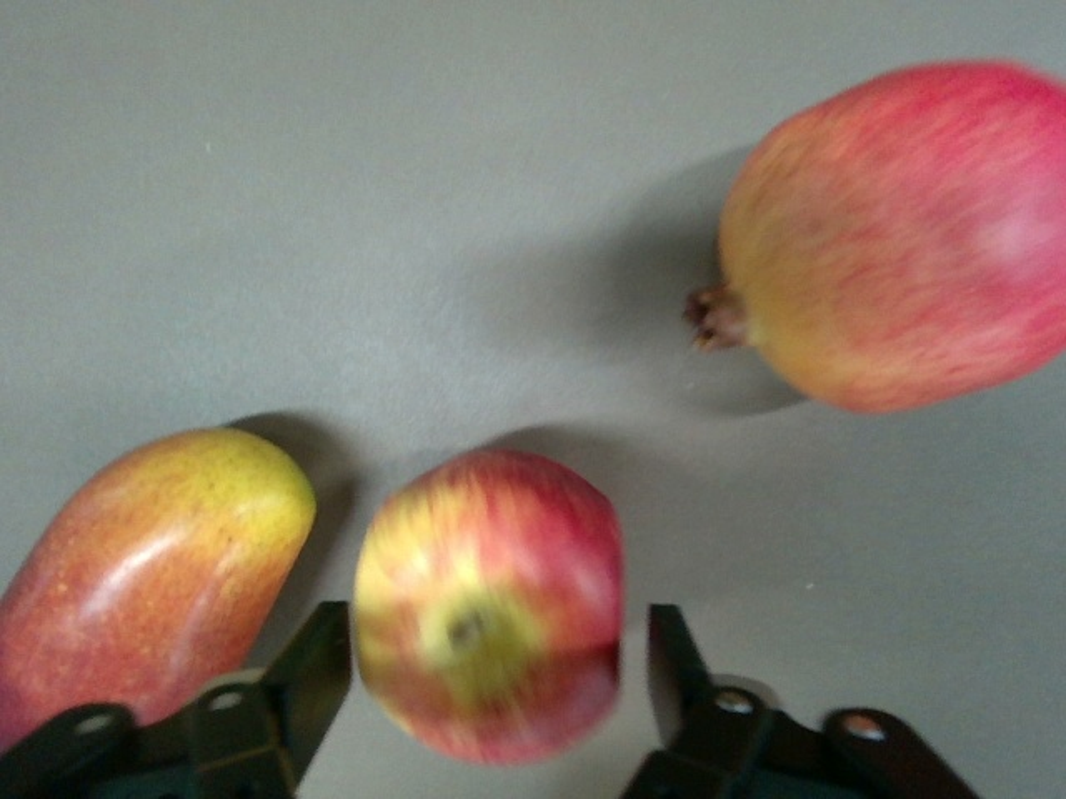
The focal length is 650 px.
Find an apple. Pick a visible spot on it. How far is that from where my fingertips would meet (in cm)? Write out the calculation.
Where the fingertips would meet: at (497, 650), depth ~ 16.4 cm
Apple: at (490, 566), depth ~ 13.9 cm
Ahead = object depth - fingertip depth = 13.9 - 16.4 = -2.5 cm
Right of the fingertips ~ 0.0 cm
Down from the fingertips ~ -2.8 cm
Straight-line distance = sqrt(ahead**2 + right**2 + down**2) = sqrt((-2.5)**2 + 0.0**2 + (-2.8)**2) = 3.8 cm
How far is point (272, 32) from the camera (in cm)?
18.8
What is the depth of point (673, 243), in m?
0.185
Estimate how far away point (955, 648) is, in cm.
19.4
